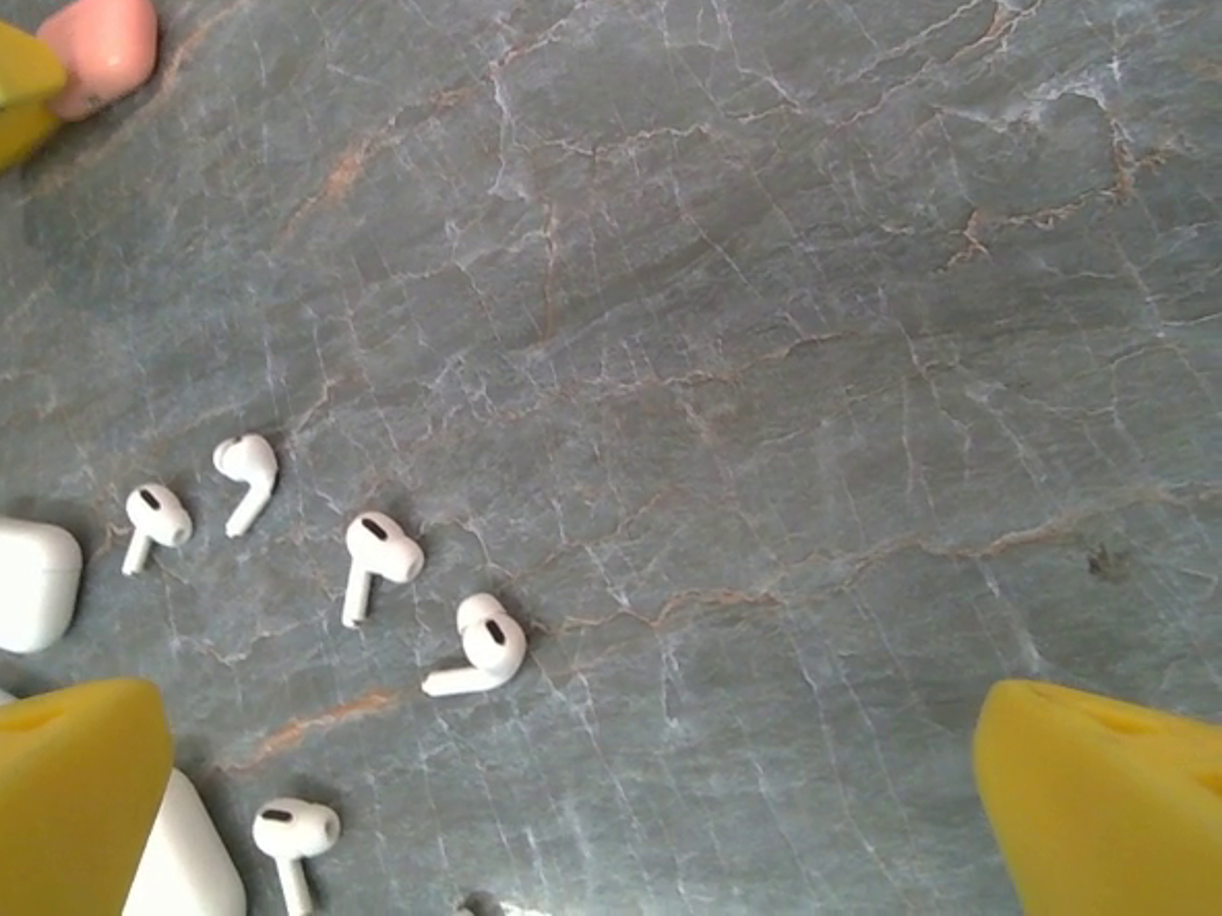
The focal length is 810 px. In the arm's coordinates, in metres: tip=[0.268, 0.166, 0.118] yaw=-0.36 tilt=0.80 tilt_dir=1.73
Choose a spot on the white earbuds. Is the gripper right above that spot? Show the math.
White earbuds: pixel (379, 555)
Spot straight below the gripper: (777, 653)
Gap right in the image ~ -0.104 m
Gap up in the image ~ 0.025 m
Image right, in the arm's axes = (cos(yaw), sin(yaw)) = (cos(-0.36), sin(-0.36)) = (0.936, -0.352)
Image up, in the arm's axes = (-sin(yaw), cos(yaw)) = (0.352, 0.936)
Move = gap right * image right + gap up * image up = -0.104 * (0.936, -0.352) + 0.025 * (0.352, 0.936) = (-0.089, 0.060) m
Target = tip + move = (0.268, 0.166) + (-0.089, 0.060) = (0.179, 0.226) m
Length of the move = sqrt((-0.089)**2 + 0.060**2) = 0.107 m
Lined up (within 0.02 m)? 0.107 >= 0.02, so no
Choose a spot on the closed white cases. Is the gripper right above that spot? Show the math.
Closed white cases: pixel (7, 582)
Spot straight below the gripper: (777, 653)
Gap right in the image ~ -0.259 m
Gap up in the image ~ 0.018 m
Image right, in the arm's axes = (cos(yaw), sin(yaw)) = (cos(-0.36), sin(-0.36)) = (0.936, -0.352)
Image up, in the arm's axes = (-sin(yaw), cos(yaw)) = (0.352, 0.936)
Move = gap right * image right + gap up * image up = -0.259 * (0.936, -0.352) + 0.018 * (0.352, 0.936) = (-0.236, 0.108) m
Target = tip + move = (0.268, 0.166) + (-0.236, 0.108) = (0.032, 0.274) m
Length of the move = sqrt((-0.236)**2 + 0.108**2) = 0.260 m
Lined up (within 0.02 m)? 0.260 >= 0.02, so no
